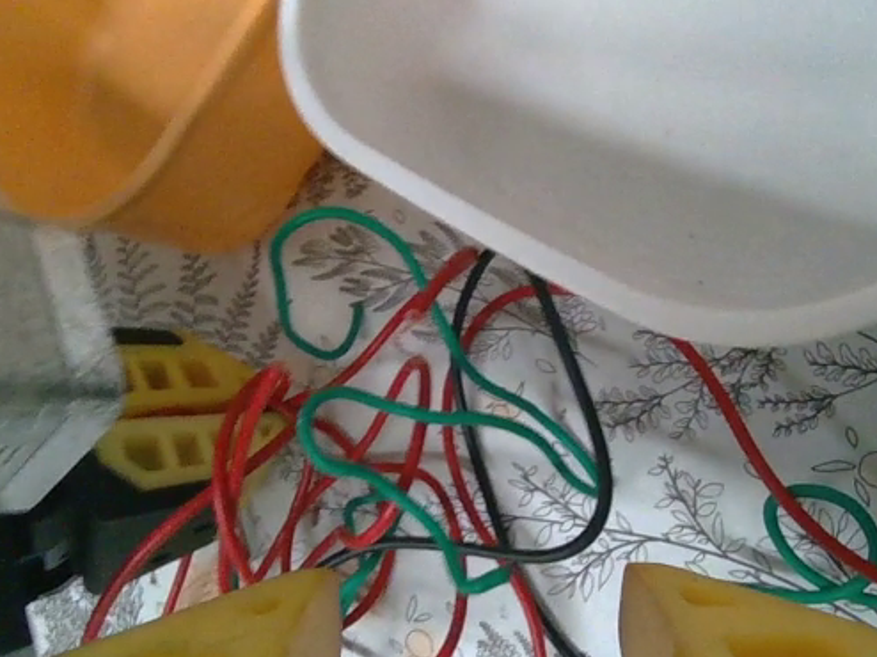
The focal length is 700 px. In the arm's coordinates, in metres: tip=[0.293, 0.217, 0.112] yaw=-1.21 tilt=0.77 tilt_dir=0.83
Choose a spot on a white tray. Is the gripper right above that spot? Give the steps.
White tray: at (748, 128)
Going straight down, the gripper lands at: (626, 549)
Error right in the image ≈ 0.041 m
Error up in the image ≈ 0.109 m
Image right, in the arm's axes = (cos(yaw), sin(yaw)) = (cos(-1.21), sin(-1.21)) = (0.353, -0.936)
Image up, in the arm's axes = (-sin(yaw), cos(yaw)) = (0.936, 0.353)
Move = error right × image right + error up × image up = 0.041 × (0.353, -0.936) + 0.109 × (0.936, 0.353) = (0.116, 0.000) m
New position = tip + move = (0.293, 0.217) + (0.116, 0.000) = (0.409, 0.217) m
Distance to move = √(0.116² + 0.000²) = 0.116 m
Lined up (within 0.02 m)? 0.116 ≥ 0.02, so no
